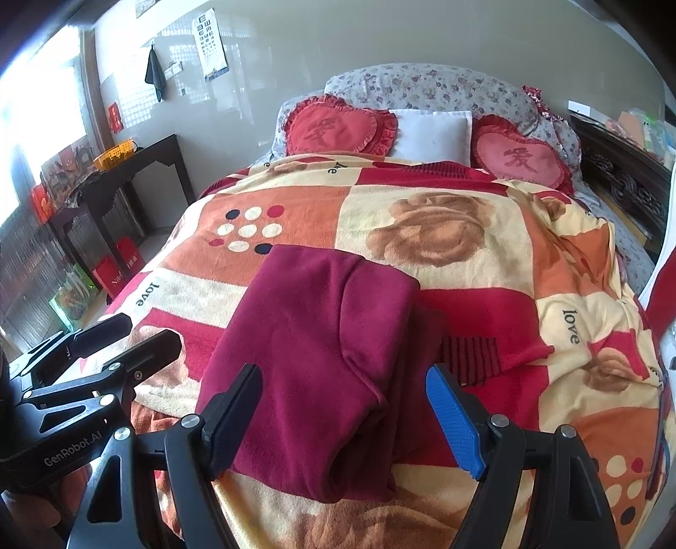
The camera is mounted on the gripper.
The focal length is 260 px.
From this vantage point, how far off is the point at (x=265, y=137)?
roughly 1.279 m

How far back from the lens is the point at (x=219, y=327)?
roughly 0.326 m

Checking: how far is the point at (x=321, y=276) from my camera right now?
roughly 0.271 m

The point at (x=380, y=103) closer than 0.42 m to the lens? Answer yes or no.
no

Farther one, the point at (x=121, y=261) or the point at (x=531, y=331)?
the point at (x=121, y=261)

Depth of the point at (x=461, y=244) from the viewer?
roughly 0.329 m

